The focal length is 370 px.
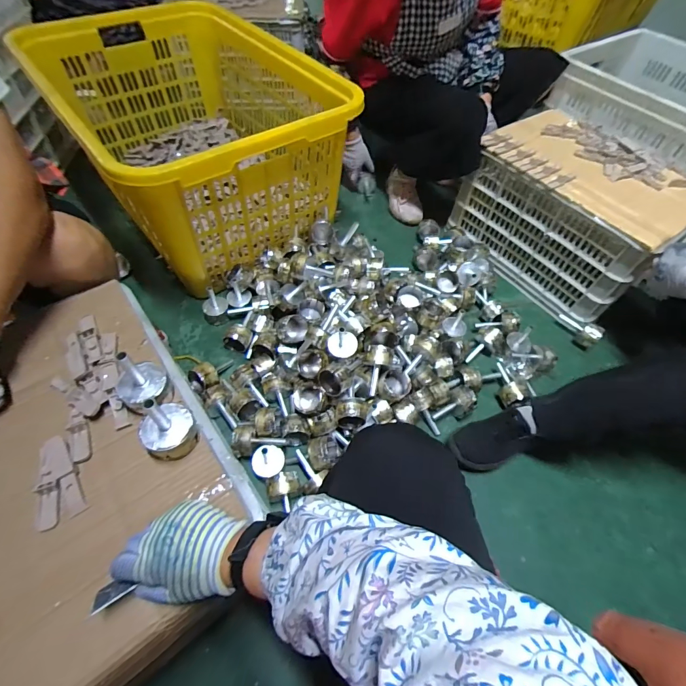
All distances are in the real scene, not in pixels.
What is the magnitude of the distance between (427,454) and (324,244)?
0.761 m

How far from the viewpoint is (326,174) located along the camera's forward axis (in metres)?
1.015

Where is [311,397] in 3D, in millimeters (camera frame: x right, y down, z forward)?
(-66, 116, 792)

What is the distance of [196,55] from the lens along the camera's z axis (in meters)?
1.195

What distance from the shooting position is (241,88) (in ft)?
4.224

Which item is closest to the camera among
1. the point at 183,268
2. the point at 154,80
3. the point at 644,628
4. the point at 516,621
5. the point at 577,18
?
the point at 516,621

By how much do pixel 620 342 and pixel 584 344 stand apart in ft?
0.472

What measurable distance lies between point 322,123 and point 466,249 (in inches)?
19.94

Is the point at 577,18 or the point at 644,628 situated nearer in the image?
the point at 644,628

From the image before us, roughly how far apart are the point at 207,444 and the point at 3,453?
0.258 meters

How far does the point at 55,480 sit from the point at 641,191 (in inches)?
49.76

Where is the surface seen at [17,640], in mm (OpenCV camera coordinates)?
(-335, 306, 383)

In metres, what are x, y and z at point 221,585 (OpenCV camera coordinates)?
(-0.124, 0.247, 0.379)

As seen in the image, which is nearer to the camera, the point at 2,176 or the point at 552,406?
the point at 2,176

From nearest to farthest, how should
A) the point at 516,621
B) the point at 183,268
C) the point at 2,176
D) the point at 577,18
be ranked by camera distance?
1. the point at 516,621
2. the point at 2,176
3. the point at 183,268
4. the point at 577,18

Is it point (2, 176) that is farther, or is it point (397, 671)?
point (2, 176)

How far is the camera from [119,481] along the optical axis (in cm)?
46.7

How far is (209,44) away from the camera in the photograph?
117.0cm

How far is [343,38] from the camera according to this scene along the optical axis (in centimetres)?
94.1

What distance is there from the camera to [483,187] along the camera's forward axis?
102.1 centimetres

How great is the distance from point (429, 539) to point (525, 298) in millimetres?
948

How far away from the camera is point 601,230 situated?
845mm

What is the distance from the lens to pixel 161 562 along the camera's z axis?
368mm
